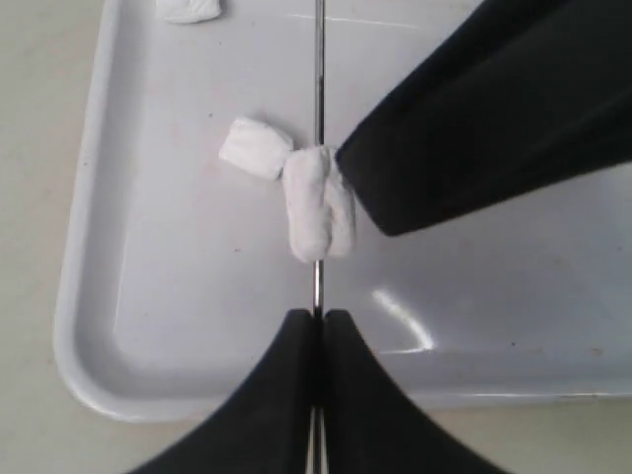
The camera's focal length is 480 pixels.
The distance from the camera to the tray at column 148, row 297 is 17.7 centimeters.
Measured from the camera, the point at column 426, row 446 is 6.5 centimeters away.
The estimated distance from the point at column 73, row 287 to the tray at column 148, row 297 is 2.5 centimeters.
